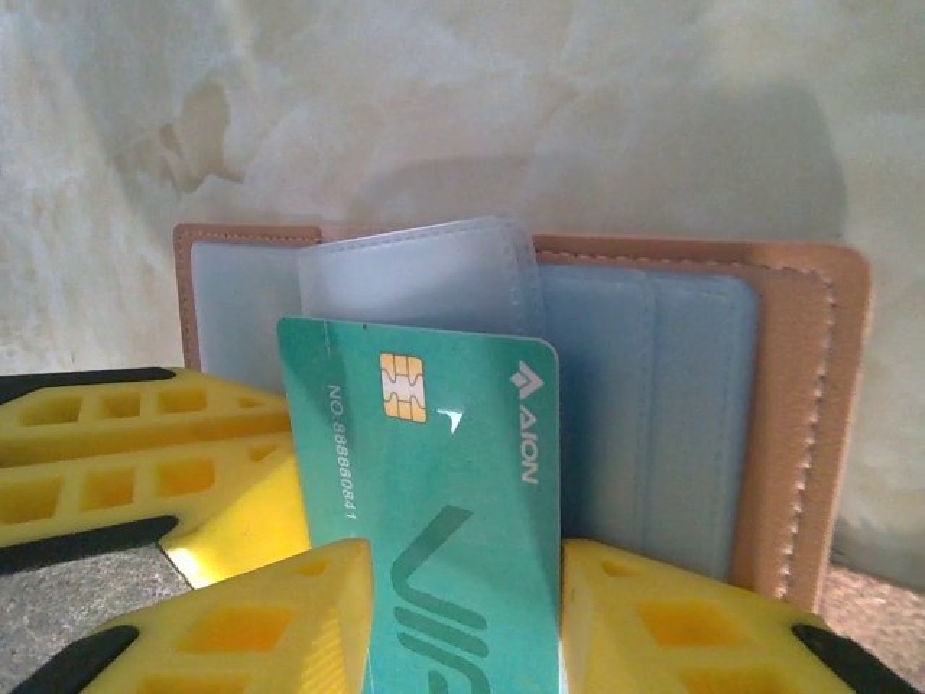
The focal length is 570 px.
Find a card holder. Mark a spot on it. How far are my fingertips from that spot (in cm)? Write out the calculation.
Where the fingertips would meet: at (466, 568), depth ≈ 9.3 cm
Card holder: at (656, 346), depth ≈ 7.6 cm
Ahead = object depth - fingertip depth = 7.6 - 9.3 = -1.7 cm
Right of the fingertips ≈ 2.5 cm
Down from the fingertips ≈ -3.6 cm
Straight-line distance = sqrt(ahead^2 + right^2 + down^2) = sqrt((-1.7)^2 + 2.5^2 + (-3.6)^2) = 4.7 cm
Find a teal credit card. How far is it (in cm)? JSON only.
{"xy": [425, 430], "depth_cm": 9.1}
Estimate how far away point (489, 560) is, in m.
0.09
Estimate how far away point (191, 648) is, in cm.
6.2
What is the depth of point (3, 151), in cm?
26.7
